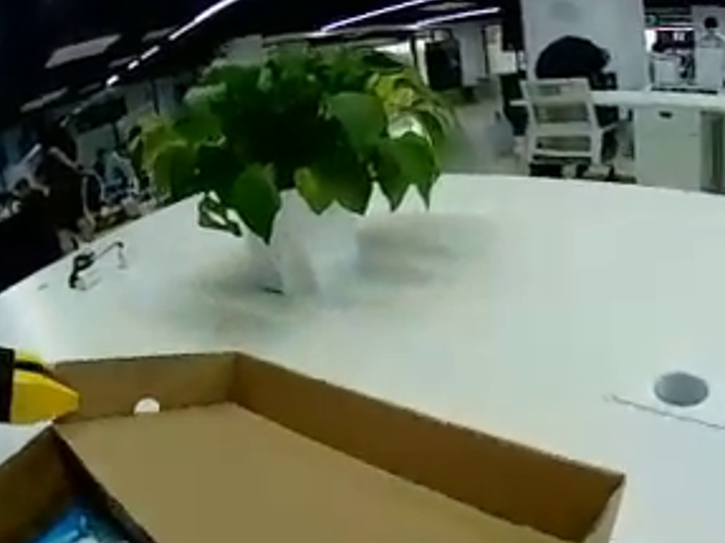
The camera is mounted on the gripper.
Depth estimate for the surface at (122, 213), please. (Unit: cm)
552.8 cm
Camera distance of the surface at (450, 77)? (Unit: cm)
566.7 cm
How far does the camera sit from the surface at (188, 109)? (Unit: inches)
21.0 in
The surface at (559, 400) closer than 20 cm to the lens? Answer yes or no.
No
